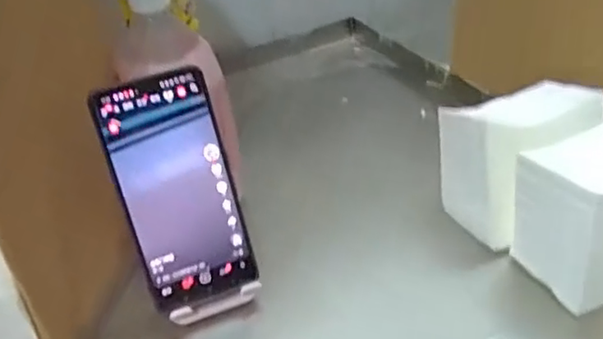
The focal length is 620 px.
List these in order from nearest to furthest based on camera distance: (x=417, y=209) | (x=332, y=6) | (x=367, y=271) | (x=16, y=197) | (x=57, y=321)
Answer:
1. (x=16, y=197)
2. (x=57, y=321)
3. (x=367, y=271)
4. (x=417, y=209)
5. (x=332, y=6)

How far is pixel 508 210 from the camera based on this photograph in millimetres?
446

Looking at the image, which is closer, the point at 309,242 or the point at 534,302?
the point at 534,302

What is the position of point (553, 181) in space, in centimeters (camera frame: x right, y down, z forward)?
(15.9, 0.8, 38.8)

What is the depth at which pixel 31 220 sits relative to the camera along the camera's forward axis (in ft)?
1.241

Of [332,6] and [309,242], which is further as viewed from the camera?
[332,6]

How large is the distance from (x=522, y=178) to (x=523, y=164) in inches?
0.47

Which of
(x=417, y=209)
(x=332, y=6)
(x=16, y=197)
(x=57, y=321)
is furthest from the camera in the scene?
(x=332, y=6)

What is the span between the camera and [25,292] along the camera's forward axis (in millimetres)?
382

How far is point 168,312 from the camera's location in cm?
43.5

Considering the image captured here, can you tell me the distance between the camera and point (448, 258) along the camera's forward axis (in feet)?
1.535

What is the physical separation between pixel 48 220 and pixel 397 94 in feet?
1.398

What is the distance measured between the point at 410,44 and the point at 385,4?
0.070 meters

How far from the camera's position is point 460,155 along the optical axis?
1.552 feet

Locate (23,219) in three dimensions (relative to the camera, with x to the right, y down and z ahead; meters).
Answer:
(-0.168, 0.030, 0.372)

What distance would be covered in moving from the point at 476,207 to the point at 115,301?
292mm

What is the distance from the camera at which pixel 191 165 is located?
41.6 centimetres

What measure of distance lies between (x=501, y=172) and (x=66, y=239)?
0.995ft

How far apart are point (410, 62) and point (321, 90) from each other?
0.114 m

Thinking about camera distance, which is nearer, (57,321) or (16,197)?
(16,197)

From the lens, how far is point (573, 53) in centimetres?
52.7

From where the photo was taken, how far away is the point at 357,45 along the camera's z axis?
805mm

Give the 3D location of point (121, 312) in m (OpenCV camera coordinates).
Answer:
(-0.142, 0.112, 0.483)
